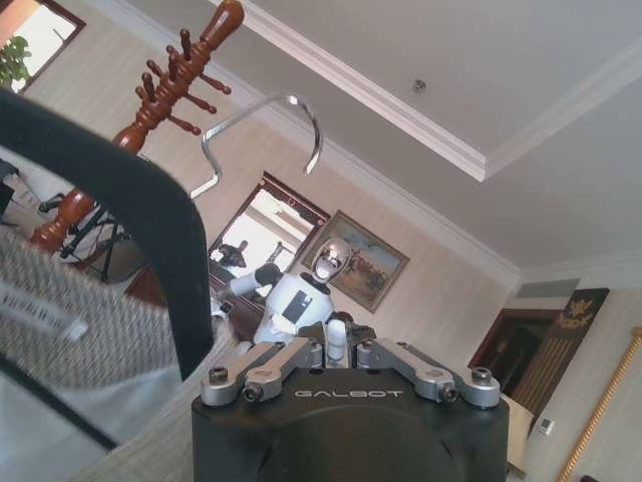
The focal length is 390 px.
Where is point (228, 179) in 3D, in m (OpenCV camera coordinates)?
(-0.828, -0.607, 3.692)

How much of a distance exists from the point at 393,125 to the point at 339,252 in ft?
4.77

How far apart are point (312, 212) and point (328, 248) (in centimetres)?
192.0

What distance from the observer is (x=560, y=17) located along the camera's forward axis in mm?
1597

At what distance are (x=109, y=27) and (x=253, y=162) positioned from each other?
6.633 ft

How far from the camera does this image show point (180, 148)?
367.3cm

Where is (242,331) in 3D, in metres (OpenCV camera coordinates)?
(-0.602, 0.717, 3.193)

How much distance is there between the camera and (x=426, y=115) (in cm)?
271.7

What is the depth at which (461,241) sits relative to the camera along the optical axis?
3.72 meters

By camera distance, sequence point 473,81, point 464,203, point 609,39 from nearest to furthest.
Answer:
point 609,39
point 473,81
point 464,203

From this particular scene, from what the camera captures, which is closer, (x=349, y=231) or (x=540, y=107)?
(x=540, y=107)

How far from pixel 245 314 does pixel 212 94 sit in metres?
2.13

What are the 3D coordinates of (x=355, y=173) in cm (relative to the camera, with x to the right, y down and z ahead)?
(37.7, -67.8, 377.7)

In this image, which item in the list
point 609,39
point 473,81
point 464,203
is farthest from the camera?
point 464,203

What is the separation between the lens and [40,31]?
3.85 m

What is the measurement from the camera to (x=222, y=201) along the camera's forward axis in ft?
11.94

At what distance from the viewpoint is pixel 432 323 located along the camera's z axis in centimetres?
360.5

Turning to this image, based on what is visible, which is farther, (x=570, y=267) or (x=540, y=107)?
(x=570, y=267)

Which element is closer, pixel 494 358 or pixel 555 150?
pixel 555 150

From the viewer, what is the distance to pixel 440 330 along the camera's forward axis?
3.60 meters

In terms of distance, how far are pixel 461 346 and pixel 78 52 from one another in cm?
464.1

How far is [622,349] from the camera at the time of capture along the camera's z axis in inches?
82.55

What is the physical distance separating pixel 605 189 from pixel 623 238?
0.48m
